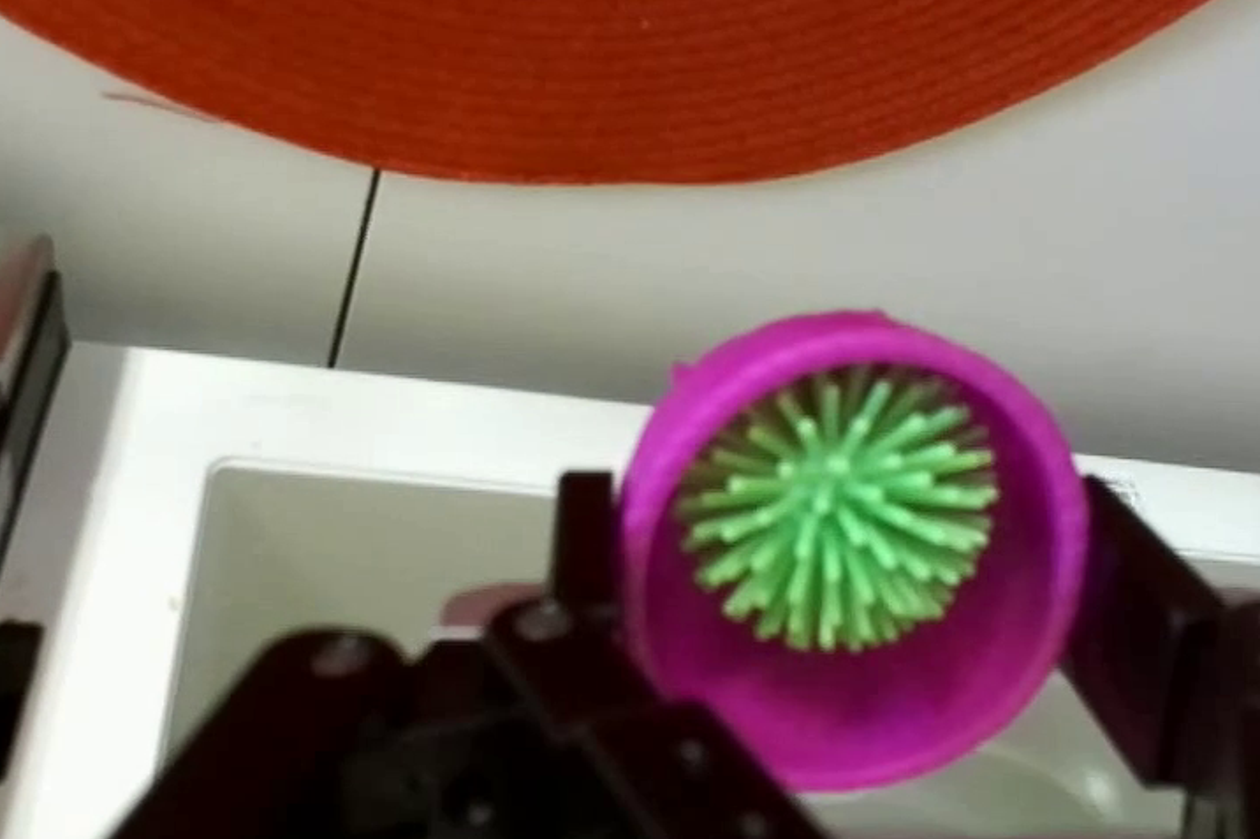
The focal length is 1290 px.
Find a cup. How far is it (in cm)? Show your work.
Location: (863, 725)
Opposite edges: (662, 399), (1040, 690)
Apparent size = √((1040 − 662)² + (690 − 399)²) = 477 px
Actual size ≈ 5.8 cm
Distance = focal length × actual size ÷ apparent size = 1290 × 5.8 ÷ 477 = 15.7 cm
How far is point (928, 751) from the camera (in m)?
0.163
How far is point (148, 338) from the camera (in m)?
0.332
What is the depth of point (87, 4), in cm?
26.1
